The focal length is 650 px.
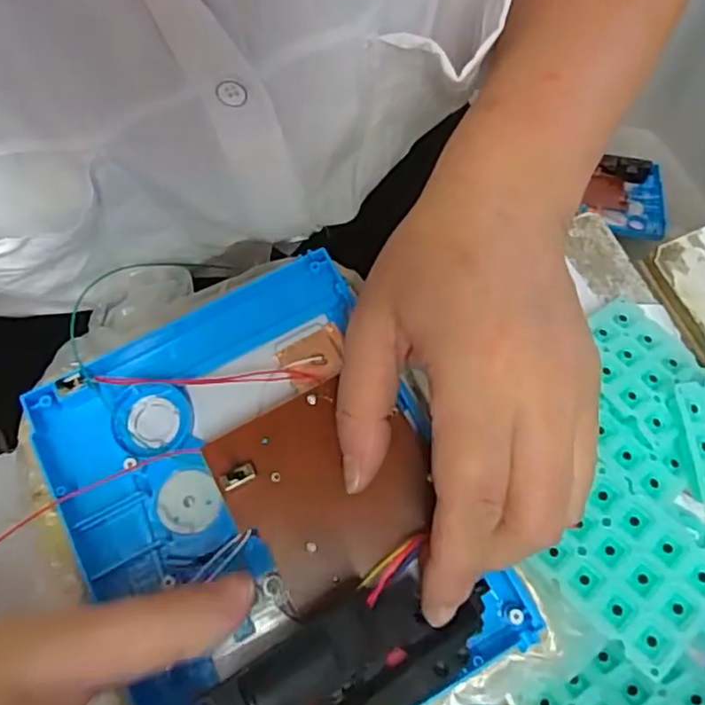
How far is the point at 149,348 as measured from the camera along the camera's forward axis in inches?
10.37

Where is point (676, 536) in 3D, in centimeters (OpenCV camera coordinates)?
(12.1, 6.8, 25.1)

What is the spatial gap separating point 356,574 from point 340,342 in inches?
3.49

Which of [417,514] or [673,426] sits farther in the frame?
[673,426]

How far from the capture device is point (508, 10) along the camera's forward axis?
254 mm

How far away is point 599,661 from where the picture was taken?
25.0 cm

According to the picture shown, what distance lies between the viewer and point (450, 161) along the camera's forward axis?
0.24 meters

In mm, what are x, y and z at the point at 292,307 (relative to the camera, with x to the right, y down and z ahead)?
(-26, -20, 272)

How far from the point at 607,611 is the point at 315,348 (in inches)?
5.76

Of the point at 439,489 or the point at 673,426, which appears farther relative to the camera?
the point at 673,426

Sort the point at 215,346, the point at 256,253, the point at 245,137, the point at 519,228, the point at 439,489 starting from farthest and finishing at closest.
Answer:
the point at 256,253, the point at 215,346, the point at 245,137, the point at 519,228, the point at 439,489

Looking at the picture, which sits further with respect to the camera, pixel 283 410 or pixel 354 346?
pixel 283 410

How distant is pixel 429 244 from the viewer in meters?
0.22

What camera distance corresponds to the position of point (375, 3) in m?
0.23

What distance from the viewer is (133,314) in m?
0.28

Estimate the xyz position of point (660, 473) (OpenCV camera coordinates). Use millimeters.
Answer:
(123, 47, 266)

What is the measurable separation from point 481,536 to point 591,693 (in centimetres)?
9.4

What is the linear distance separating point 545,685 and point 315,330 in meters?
0.16

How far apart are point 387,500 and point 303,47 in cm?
16.6

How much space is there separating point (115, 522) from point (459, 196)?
0.17m

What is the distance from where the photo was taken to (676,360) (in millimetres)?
285

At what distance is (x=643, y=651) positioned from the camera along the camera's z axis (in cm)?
23.8

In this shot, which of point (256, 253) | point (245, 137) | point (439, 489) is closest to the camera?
point (439, 489)
